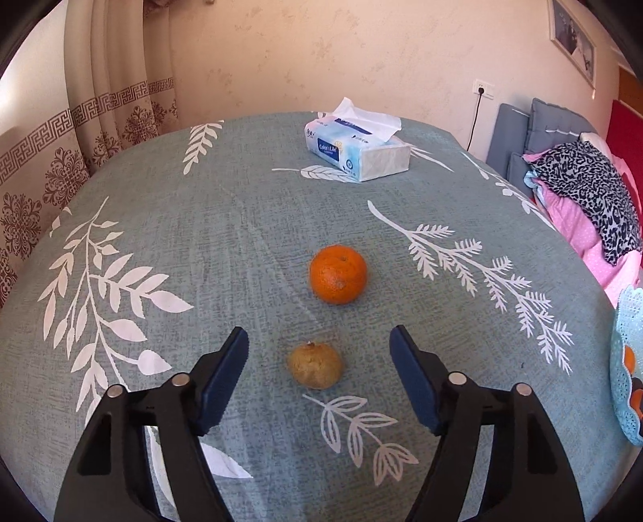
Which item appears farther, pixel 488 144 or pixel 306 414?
pixel 488 144

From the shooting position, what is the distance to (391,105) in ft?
3.12

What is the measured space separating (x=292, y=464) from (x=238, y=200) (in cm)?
23.8

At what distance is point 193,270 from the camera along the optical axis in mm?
185

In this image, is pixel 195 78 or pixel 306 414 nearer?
pixel 306 414

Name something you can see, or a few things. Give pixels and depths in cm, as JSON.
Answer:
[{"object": "tablecloth", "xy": [240, 249], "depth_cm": 20.2}, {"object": "small brown fruit", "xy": [316, 366], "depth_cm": 11.8}]

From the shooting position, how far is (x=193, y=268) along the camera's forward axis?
0.19m

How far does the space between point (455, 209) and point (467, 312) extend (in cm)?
14.9

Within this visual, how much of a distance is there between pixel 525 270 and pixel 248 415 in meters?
0.28

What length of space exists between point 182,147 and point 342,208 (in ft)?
1.02

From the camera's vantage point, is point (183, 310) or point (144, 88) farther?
point (144, 88)

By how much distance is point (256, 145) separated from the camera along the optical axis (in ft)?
1.12

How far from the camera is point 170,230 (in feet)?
0.70

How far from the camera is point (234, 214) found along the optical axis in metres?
0.23

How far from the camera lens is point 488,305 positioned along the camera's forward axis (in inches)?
6.62

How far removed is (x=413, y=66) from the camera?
0.81 m

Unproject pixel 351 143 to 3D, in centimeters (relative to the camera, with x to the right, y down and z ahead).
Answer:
(3.8, -14.1, 26.1)

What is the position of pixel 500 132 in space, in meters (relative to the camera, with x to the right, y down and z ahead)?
(1.096, -0.800, 1.023)
